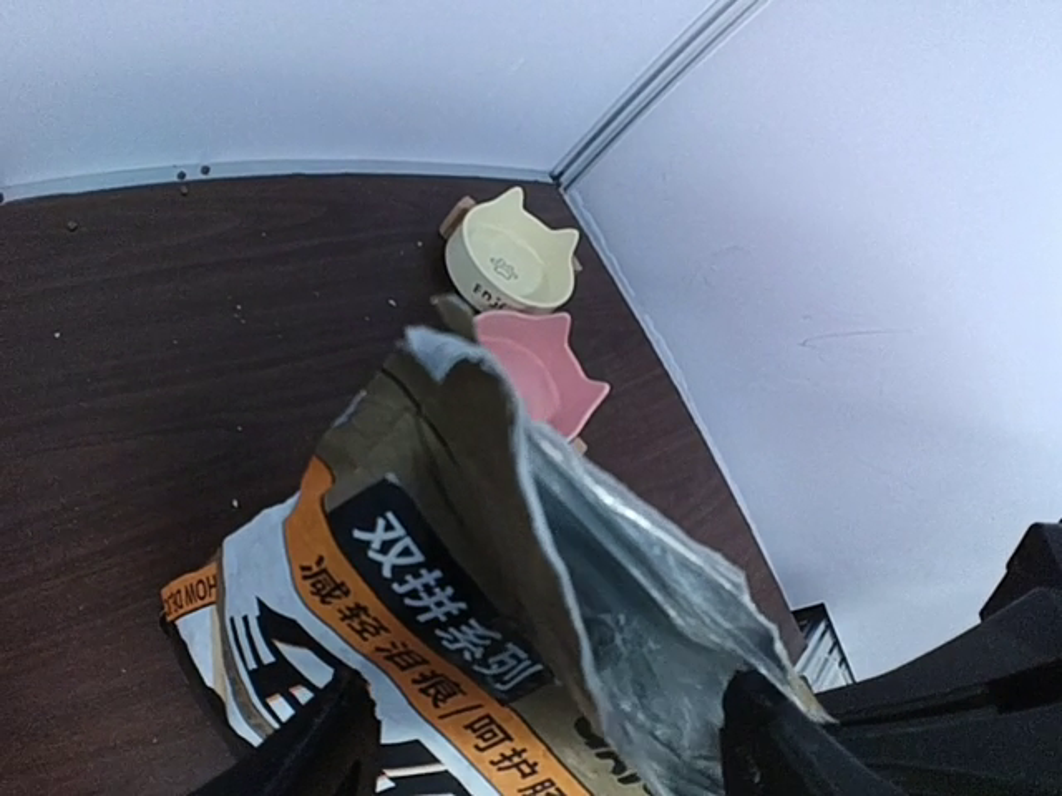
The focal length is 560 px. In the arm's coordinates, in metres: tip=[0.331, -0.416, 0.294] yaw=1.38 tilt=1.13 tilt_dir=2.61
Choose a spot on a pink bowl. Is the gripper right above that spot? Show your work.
Pink bowl: pixel (528, 344)
Going straight down, the gripper lands at: (513, 707)
Gap right in the picture: about 0.137 m
Gap up in the picture: about 0.323 m
Picture right, in the arm's axes = (cos(yaw), sin(yaw)) = (cos(1.38), sin(1.38)) = (0.190, 0.982)
Picture up, in the arm's axes = (-sin(yaw), cos(yaw)) = (-0.982, 0.190)
Move = gap right * picture right + gap up * picture up = 0.137 * (0.190, 0.982) + 0.323 * (-0.982, 0.190) = (-0.291, 0.196) m
New position = tip + move = (0.331, -0.416) + (-0.291, 0.196) = (0.040, -0.220) m
Distance to move = sqrt((-0.291)^2 + 0.196^2) = 0.351 m
Lined up (within 0.02 m)? 0.351 >= 0.02, so no
